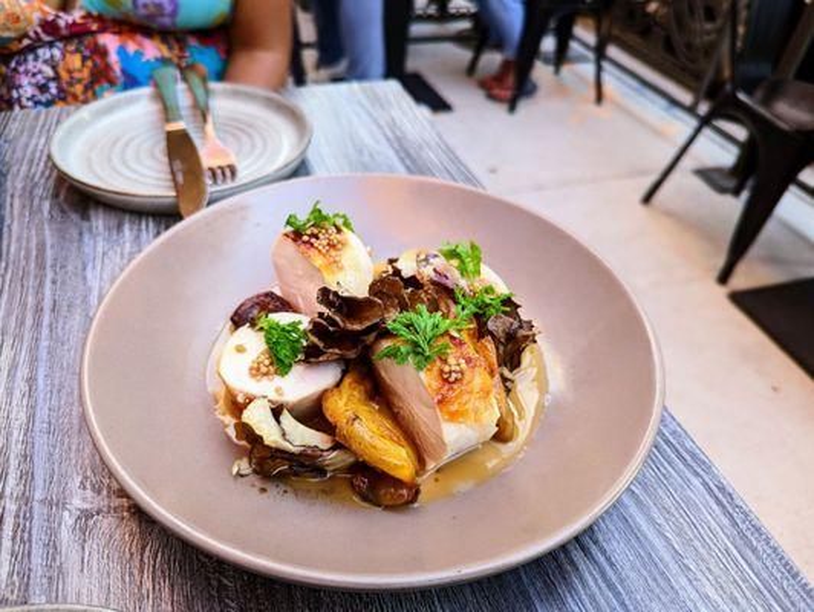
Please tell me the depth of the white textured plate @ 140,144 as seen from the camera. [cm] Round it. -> It's 73 centimetres away.
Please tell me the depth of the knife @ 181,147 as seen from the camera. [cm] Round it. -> It's 69 centimetres away.
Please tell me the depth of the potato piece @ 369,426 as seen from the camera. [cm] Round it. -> It's 49 centimetres away.
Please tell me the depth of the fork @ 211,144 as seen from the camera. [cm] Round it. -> It's 72 centimetres away.
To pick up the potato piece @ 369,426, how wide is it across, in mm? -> Something like 31 millimetres.
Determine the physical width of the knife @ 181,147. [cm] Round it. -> Roughly 2 centimetres.
